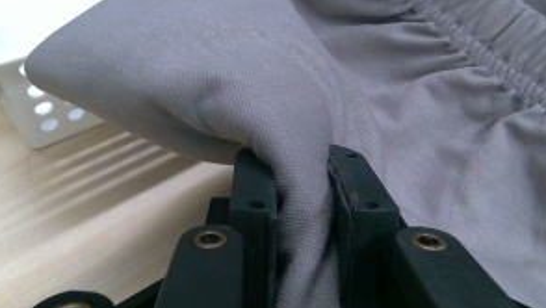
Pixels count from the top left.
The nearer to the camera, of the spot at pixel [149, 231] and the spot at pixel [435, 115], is the spot at pixel [435, 115].
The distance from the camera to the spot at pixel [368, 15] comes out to 19.2 cm.
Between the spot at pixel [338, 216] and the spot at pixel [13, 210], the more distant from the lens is the spot at pixel [13, 210].
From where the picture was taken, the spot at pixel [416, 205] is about 16.4 cm away.
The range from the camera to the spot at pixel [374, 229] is 7.8 cm.
